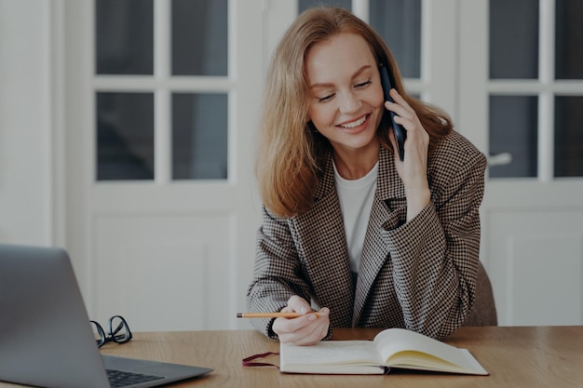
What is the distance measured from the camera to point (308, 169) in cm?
191

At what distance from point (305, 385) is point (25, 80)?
200cm

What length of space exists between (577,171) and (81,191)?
194 cm

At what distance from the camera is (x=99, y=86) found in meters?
3.05

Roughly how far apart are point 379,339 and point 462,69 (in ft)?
6.47

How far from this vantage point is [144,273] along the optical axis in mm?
3094

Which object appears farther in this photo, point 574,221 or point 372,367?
point 574,221

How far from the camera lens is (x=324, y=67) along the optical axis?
185 centimetres

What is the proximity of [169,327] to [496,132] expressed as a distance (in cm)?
147

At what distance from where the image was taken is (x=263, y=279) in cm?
183

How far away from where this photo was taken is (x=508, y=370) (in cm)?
137

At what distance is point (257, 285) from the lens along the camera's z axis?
71.7 inches

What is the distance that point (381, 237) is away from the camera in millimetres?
1831

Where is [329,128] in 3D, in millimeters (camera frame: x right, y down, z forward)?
(82, -143, 1882)

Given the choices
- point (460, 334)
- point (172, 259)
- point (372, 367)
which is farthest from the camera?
point (172, 259)

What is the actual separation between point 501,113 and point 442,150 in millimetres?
1597

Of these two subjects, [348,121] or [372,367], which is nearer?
[372,367]

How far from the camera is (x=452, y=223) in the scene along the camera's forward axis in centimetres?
179

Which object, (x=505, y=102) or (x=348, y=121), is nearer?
(x=348, y=121)

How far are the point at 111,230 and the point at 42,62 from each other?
629 millimetres

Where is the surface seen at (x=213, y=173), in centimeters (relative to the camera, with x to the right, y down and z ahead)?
(-29, -8, 319)

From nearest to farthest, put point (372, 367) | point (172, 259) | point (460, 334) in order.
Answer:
point (372, 367) → point (460, 334) → point (172, 259)

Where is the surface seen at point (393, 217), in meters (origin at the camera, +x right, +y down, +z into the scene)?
(0.21, 0.05, 1.80)
